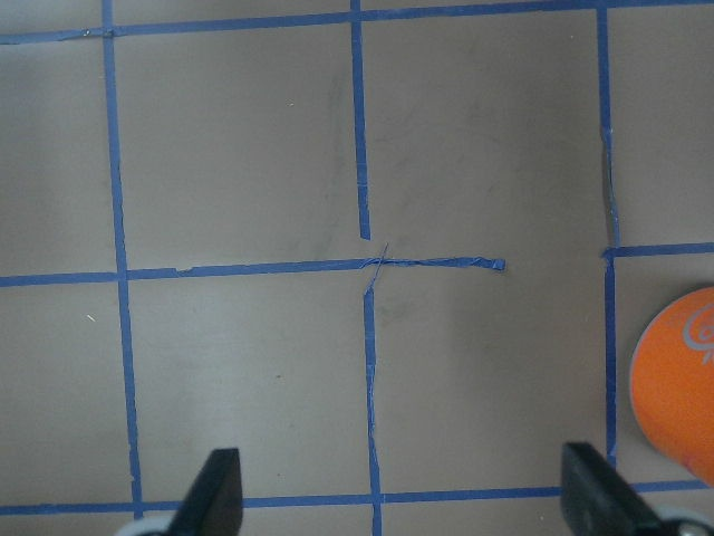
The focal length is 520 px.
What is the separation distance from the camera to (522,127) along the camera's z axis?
0.500 m

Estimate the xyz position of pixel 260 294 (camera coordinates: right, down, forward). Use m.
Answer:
(-0.097, 0.024, 0.515)

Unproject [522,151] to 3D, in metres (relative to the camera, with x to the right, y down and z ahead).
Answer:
(0.159, -0.115, 0.501)

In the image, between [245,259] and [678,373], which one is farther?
[245,259]

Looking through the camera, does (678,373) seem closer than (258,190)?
Yes

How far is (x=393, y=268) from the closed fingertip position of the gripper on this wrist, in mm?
356

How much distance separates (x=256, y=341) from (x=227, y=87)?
25.0 centimetres

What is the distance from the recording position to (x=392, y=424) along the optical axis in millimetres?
520

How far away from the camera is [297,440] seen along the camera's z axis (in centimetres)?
52.3

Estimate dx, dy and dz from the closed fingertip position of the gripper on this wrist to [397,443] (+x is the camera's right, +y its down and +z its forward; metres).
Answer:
(0.027, 0.117, 0.360)

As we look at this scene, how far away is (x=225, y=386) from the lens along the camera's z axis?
521mm

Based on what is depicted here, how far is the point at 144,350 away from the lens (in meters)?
0.521

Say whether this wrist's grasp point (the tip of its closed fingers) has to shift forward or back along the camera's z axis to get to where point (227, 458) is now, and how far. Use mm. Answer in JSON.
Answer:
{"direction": "back", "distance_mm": 22}

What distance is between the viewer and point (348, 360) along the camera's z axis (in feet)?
1.696

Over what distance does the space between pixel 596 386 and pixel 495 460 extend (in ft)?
0.406

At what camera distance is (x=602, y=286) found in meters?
0.507

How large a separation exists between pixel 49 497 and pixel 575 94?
66.5 centimetres

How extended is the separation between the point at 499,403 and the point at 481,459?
0.195 feet

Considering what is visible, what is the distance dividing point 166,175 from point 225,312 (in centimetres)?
14.6

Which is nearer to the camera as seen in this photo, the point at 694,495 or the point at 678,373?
the point at 678,373

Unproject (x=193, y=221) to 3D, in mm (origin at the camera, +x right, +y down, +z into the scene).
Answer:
(-163, -48, 512)

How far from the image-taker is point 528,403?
1.690 feet

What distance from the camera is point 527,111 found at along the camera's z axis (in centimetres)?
49.9

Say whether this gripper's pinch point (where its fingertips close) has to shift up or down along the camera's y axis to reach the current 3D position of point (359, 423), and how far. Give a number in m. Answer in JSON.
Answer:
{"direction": "down", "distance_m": 0.097}

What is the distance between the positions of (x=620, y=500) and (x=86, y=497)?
1.864 ft
